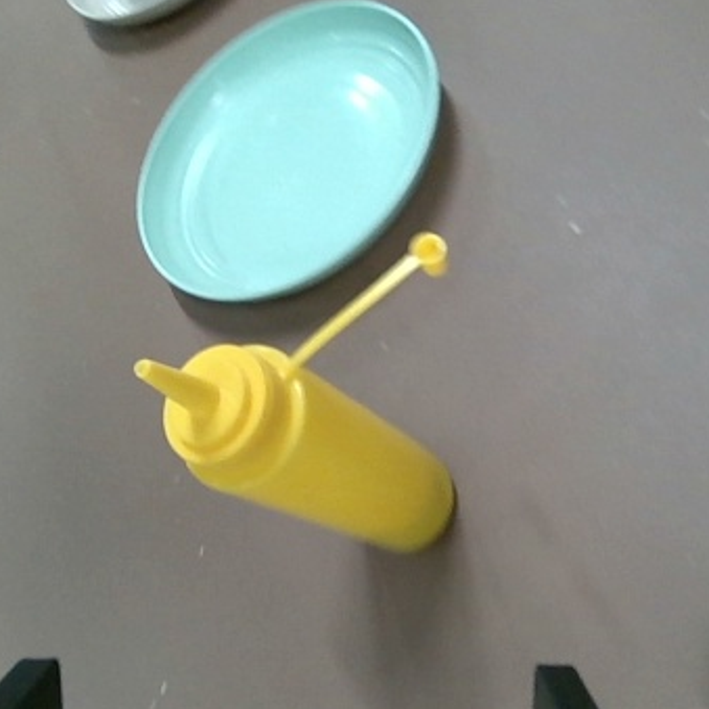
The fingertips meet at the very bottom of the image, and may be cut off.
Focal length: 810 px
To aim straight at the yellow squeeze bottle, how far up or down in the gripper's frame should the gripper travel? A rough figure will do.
up 0.04 m
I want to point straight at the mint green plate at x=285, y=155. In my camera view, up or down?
up
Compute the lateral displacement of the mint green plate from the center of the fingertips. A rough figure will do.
left 0.03 m
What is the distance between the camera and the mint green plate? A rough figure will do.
0.48 m
